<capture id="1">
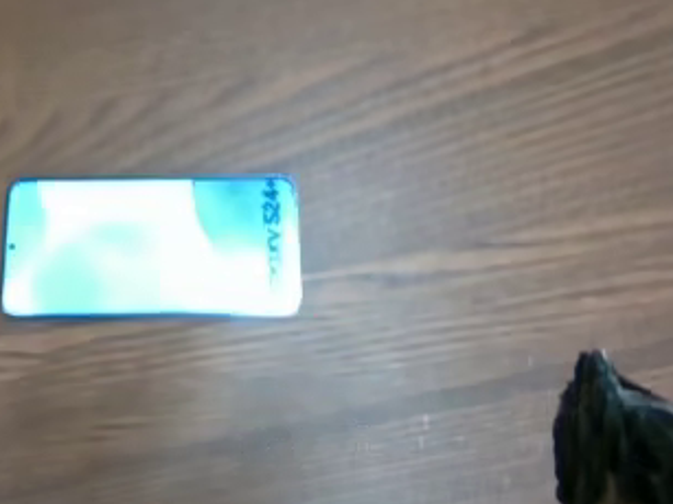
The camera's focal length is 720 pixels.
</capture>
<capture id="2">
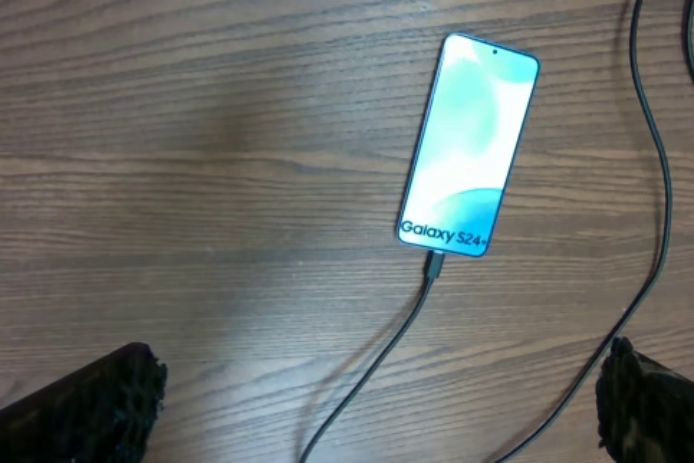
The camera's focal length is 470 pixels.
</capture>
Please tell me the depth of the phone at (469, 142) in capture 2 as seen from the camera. 34.9 cm.
